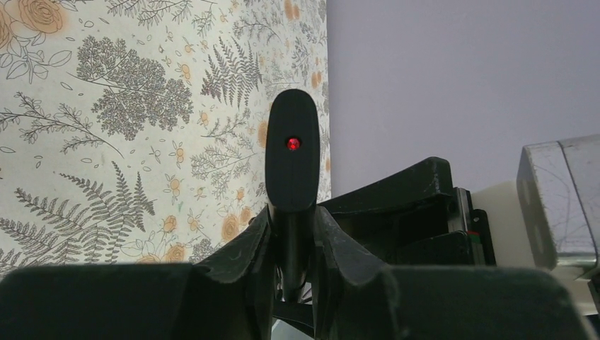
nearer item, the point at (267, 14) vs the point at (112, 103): the point at (112, 103)
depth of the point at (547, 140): 691 millimeters
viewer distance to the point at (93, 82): 252 millimeters
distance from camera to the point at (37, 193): 218 millimeters
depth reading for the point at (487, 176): 751 millimeters
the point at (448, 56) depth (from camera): 736 millimeters
